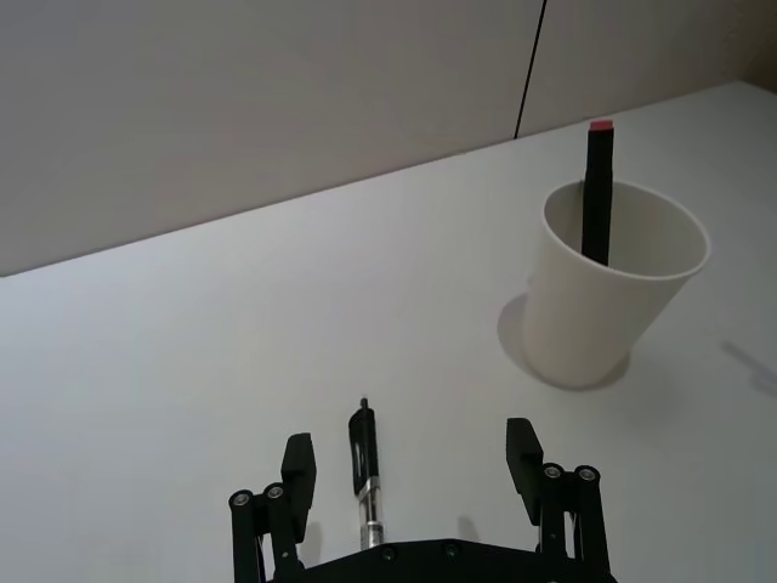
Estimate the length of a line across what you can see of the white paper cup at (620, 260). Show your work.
Actual size ≈ 12.5 cm
Edges: (598, 381), (634, 185)
Size in the image = √((634 - 598)² + (381 - 185)²) = 199 px
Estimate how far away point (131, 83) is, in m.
0.33
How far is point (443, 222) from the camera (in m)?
0.43
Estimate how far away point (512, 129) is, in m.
0.54
